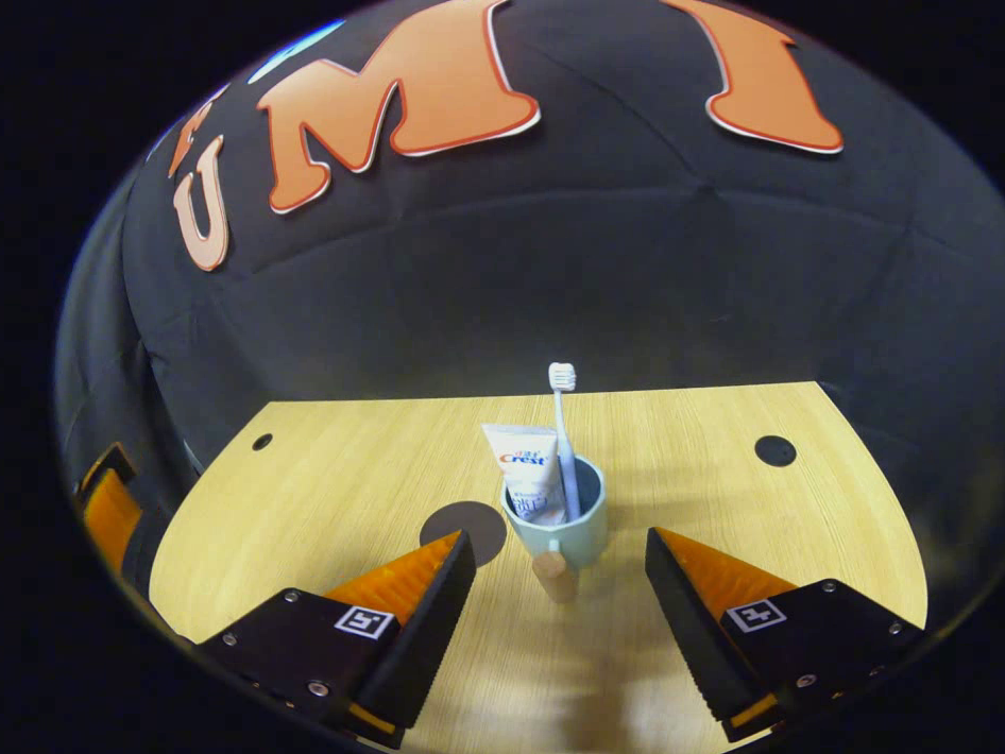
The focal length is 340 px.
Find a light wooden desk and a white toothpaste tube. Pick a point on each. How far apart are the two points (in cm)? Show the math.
Light wooden desk: at (346, 499), depth ~ 37.2 cm
White toothpaste tube: at (527, 467), depth ~ 19.8 cm
Difference in the image plane ~ 27.9 cm
Depth difference = 37.2 - 19.8 = 17.4 cm
Straight-line distance = sqrt(difference in the image plane**2 + depth difference**2) = sqrt(27.9**2 + 17.4**2) = 32.9 cm
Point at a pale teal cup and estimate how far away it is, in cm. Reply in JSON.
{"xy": [569, 537], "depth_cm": 22.2}
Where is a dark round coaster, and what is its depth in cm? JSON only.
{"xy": [465, 513], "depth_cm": 34.5}
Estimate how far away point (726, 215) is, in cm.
27.7
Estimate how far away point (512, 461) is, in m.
0.199
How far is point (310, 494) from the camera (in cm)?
38.1
